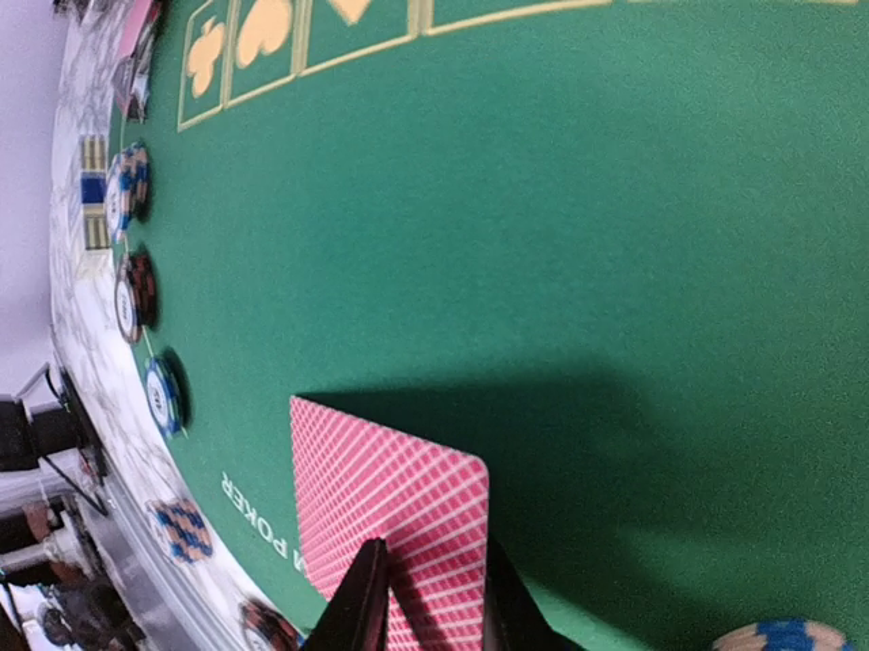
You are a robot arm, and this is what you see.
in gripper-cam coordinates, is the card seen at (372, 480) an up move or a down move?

up

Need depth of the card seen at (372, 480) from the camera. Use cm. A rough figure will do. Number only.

10

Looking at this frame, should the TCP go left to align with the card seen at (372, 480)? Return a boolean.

True

